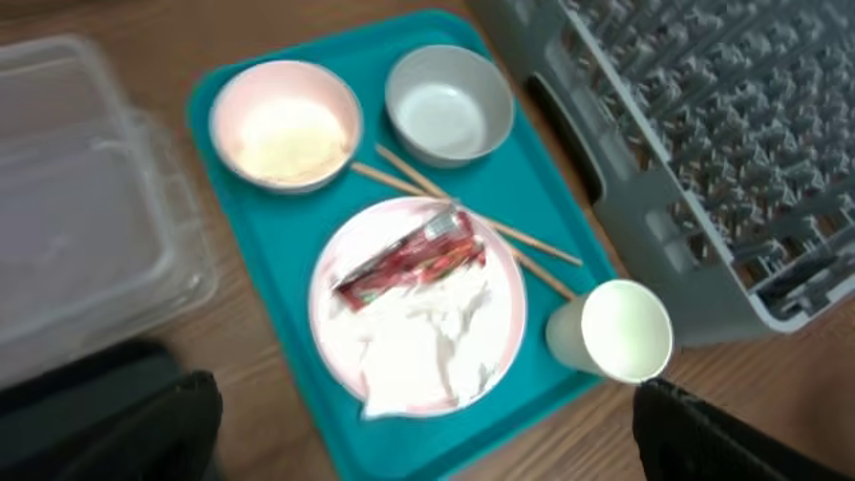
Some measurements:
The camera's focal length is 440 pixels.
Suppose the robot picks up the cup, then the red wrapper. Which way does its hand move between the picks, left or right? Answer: left
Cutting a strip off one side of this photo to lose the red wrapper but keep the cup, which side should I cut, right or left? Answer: left
